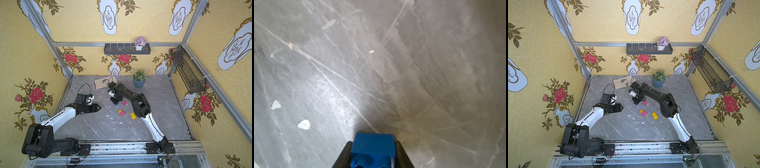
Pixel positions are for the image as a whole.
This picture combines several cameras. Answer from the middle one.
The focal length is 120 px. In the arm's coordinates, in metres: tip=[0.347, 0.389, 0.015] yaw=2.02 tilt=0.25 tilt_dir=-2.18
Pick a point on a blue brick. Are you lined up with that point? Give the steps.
Blue brick: pixel (373, 148)
Spot straight below the gripper: (371, 147)
Gap right in the picture ≈ 0.003 m
Gap up in the picture ≈ 0.009 m
Picture right, in the arm's axes = (cos(yaw), sin(yaw)) = (cos(2.02), sin(2.02)) = (-0.434, 0.901)
Picture up, in the arm's axes = (-sin(yaw), cos(yaw)) = (-0.901, -0.434)
Move = gap right × picture right + gap up × picture up = 0.003 × (-0.434, 0.901) + 0.009 × (-0.901, -0.434) = (-0.009, -0.001) m
Goal = tip + move = (0.347, 0.389) + (-0.009, -0.001) = (0.338, 0.388) m
Length of the move = √((-0.009)² + (-0.001)²) = 0.009 m
Lined up (within 0.02 m)? 0.009 < 0.02, so yes
